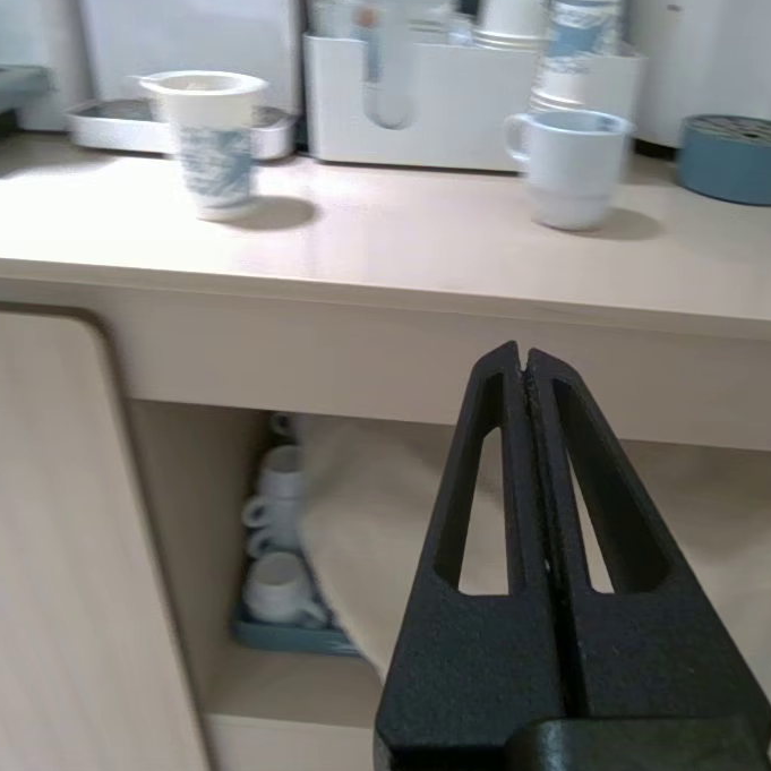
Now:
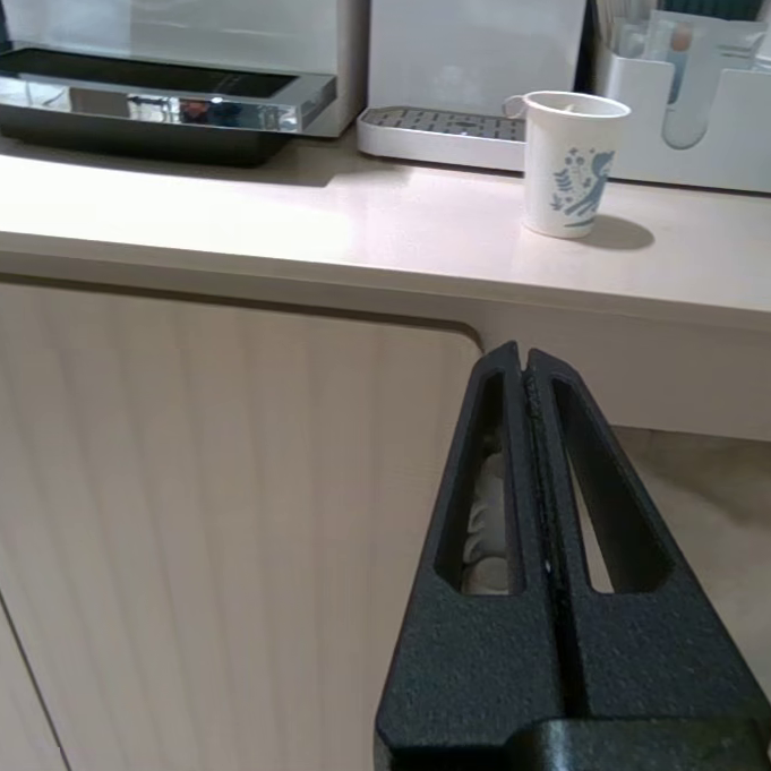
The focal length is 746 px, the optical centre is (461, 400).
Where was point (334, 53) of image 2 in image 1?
[45, 46]
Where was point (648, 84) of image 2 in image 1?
[341, 63]
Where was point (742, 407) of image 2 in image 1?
[384, 386]
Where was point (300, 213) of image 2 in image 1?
out of view
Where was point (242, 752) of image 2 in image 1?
[20, 752]
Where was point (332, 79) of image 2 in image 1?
[41, 72]
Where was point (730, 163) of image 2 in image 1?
[449, 142]
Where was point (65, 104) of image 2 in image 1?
out of view
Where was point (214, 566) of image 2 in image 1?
out of view
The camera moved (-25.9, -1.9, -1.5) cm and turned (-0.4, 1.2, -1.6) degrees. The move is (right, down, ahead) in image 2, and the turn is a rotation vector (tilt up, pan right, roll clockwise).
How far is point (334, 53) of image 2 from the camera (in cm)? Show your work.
In image 1: (45, 46)
Lens distortion: small
With the camera's turn undone = (45, 46) rotated by (0.4, -1.2, 1.6) degrees = (33, 23)
Shift in x = 33 - 334 = -301 px
Pixels from centre = 33 - 461 = -428 px
Depth = (focal length · move right - pixels from centre · move ahead) / shift = (746 · (-25.9) - (-428) · (-1.5)) / (-301) = (-19321.4 - 642) / (-301) = -19963.4 / (-301) = 66.3 cm
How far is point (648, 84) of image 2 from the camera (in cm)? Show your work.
In image 1: (341, 63)
Lens distortion: small
With the camera's turn undone = (341, 63) rotated by (0.4, -1.2, 1.6) degrees = (334, 52)
Shift in x = 334 - 648 = -314 px
Pixels from centre = 334 - 461 = -127 px
Depth = (focal length · move right - pixels from centre · move ahead) / shift = (746 · (-25.9) - (-127) · (-1.5)) / (-314) = (-19321.4 - 190.5) / (-314) = -19511.9 / (-314) = 62.1 cm
